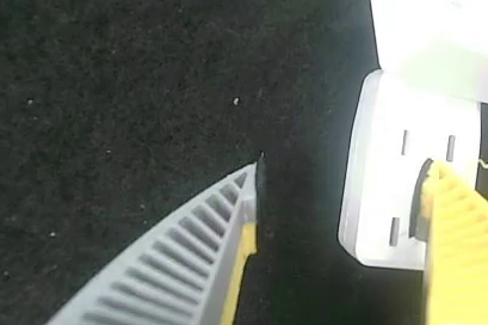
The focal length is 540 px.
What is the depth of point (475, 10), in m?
0.119
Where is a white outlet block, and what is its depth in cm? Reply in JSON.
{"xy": [405, 124], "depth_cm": 13.3}
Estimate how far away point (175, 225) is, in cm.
10.4
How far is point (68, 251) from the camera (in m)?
0.139
